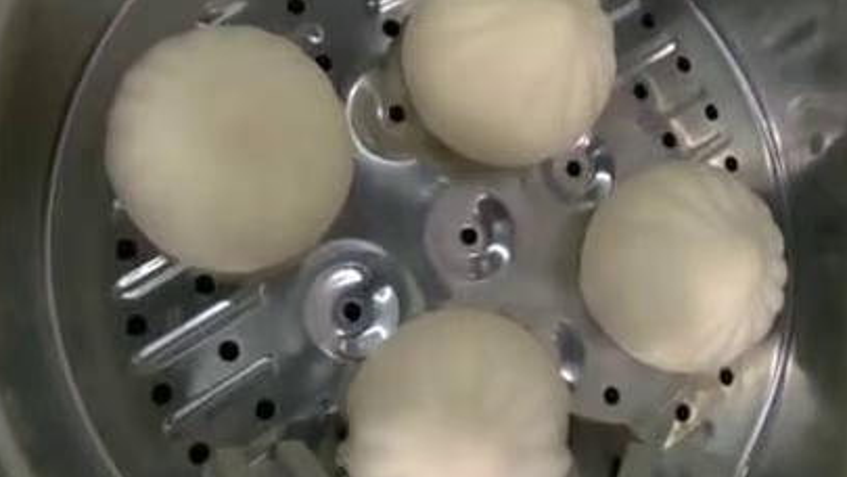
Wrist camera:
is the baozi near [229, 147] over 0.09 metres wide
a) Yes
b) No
b
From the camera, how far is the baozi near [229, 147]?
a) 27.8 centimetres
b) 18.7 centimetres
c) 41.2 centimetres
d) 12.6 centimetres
b
